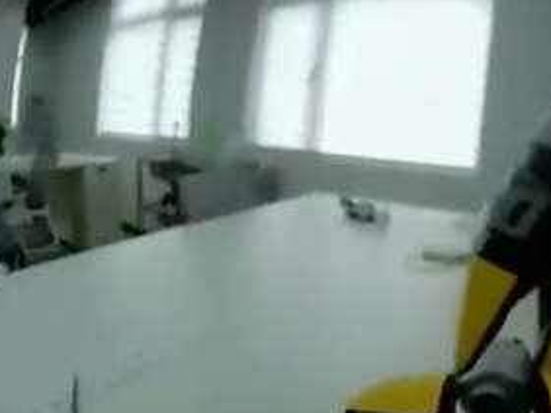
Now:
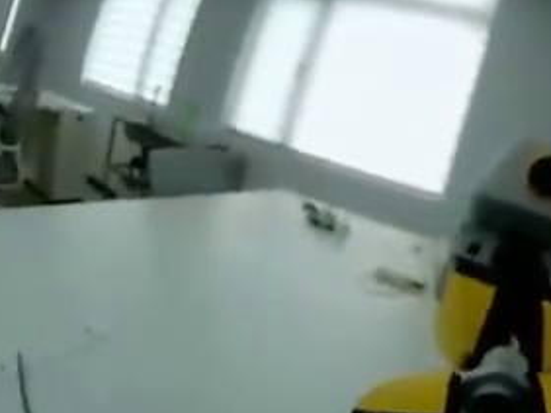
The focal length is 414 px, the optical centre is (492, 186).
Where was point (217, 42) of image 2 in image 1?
[226, 65]
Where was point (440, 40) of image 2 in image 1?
[446, 17]
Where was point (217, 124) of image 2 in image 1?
[241, 144]
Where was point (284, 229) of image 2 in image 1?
[322, 229]
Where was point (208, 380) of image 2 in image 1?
[262, 381]
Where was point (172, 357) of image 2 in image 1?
[224, 365]
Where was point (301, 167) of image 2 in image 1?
[332, 168]
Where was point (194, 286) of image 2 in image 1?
[240, 295]
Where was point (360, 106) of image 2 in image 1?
[379, 98]
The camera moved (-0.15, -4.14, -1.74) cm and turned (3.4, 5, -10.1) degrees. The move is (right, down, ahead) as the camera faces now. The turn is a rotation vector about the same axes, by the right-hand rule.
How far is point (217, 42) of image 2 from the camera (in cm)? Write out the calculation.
In image 1: (226, 65)
Lens distortion: too large to triangulate
Estimated depth ≈ 241.4 cm
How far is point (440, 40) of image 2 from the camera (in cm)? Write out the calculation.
In image 1: (446, 17)
Lens distortion: too large to triangulate
Estimated depth ≈ 245.1 cm
